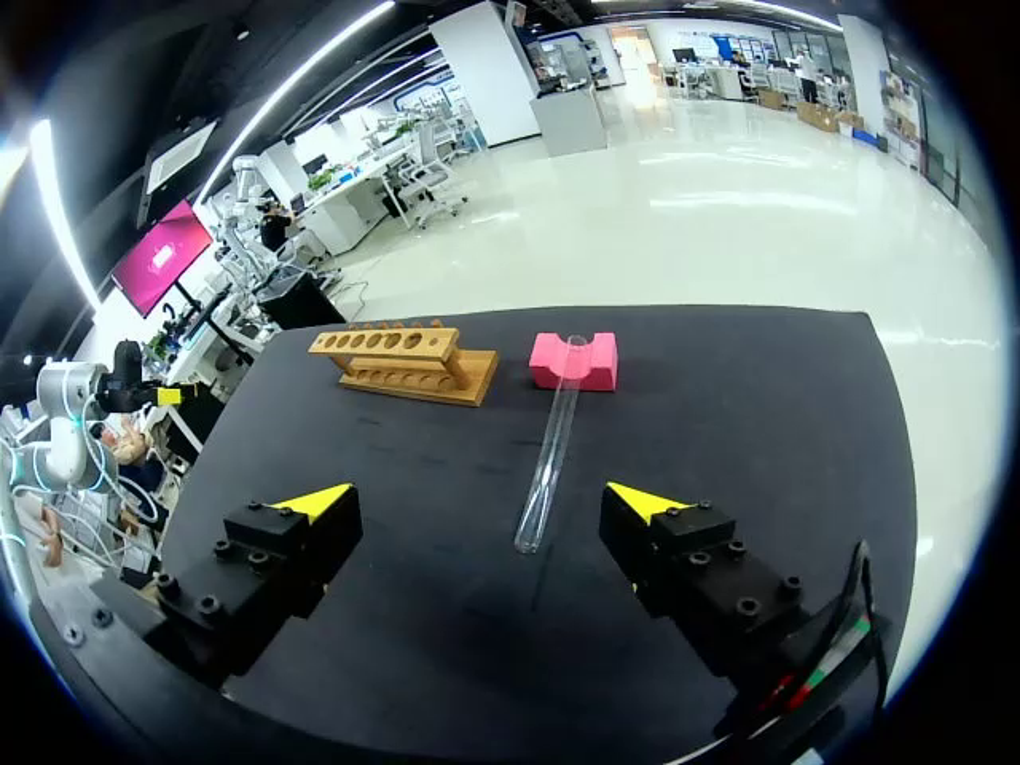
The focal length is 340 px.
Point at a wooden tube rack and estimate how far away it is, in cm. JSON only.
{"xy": [402, 370], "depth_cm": 42.6}
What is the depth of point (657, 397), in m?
0.285
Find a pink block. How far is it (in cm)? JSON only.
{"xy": [593, 367], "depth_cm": 29.0}
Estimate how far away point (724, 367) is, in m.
0.273
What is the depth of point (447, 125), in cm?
393.3
